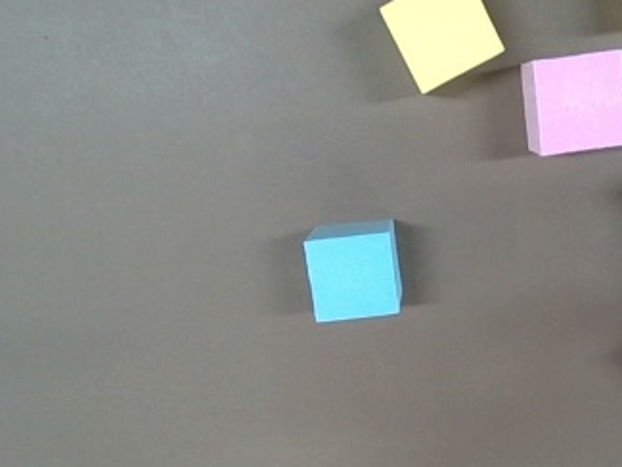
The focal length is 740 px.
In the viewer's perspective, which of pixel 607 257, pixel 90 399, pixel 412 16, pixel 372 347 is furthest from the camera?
pixel 90 399

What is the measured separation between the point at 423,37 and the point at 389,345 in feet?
0.79

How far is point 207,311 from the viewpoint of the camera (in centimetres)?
60.4

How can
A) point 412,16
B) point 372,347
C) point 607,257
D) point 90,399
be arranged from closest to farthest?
1. point 412,16
2. point 607,257
3. point 372,347
4. point 90,399

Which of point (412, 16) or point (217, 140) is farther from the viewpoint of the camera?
point (217, 140)

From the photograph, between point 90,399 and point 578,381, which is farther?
point 90,399

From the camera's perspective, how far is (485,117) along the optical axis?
547 millimetres

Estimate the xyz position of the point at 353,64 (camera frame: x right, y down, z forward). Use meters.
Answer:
(0.032, -0.123, 0.554)

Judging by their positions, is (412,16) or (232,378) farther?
(232,378)

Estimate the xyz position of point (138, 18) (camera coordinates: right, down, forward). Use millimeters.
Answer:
(-121, -154, 571)

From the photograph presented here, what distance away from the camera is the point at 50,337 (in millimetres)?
626

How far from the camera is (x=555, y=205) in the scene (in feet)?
1.80

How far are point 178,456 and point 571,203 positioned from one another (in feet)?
1.25

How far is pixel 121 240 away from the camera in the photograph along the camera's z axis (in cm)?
60.3

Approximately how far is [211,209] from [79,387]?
0.19 metres

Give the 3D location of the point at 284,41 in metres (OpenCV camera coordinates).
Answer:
(-0.017, -0.139, 0.559)

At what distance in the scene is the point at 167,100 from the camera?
0.58 m

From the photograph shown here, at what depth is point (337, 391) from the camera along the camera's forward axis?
601 mm

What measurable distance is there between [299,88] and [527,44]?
0.17m

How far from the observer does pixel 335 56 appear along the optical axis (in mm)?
555

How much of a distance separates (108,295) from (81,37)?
0.19 meters

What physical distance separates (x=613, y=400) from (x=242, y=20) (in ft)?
1.35

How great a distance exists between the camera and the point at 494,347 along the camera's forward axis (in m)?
0.57
